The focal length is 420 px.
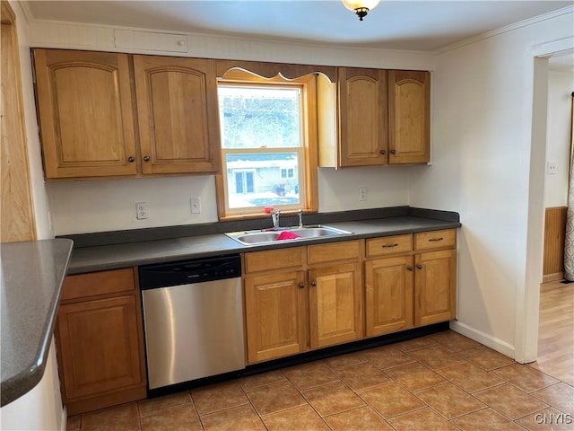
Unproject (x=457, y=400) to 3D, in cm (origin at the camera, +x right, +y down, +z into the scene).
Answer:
(98, 106, 241)

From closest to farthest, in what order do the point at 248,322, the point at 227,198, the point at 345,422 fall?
1. the point at 345,422
2. the point at 248,322
3. the point at 227,198

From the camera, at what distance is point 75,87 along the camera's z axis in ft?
8.05

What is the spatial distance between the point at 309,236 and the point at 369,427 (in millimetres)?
1422

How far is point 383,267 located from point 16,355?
104 inches

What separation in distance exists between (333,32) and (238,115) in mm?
905

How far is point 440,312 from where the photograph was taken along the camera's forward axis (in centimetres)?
332

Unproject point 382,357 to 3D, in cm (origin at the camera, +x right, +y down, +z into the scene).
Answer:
(68, 101, 299)

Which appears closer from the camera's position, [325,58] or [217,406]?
[217,406]

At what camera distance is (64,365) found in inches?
90.3

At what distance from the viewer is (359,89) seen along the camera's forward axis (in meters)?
3.19

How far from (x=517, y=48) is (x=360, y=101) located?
1068 millimetres

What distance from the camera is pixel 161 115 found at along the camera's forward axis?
2654 mm

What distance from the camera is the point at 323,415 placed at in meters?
2.32

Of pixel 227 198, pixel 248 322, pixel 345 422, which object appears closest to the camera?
pixel 345 422

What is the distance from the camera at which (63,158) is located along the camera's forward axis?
2457 millimetres

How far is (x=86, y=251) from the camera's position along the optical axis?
2.60 metres

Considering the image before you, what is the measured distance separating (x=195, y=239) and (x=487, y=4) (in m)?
2.28

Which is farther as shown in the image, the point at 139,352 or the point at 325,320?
the point at 325,320

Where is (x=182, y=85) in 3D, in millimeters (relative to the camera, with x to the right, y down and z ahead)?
(-668, -828, 2686)

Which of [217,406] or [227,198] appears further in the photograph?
[227,198]

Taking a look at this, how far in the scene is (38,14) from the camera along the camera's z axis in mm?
2275

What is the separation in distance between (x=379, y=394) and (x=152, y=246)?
5.52 ft
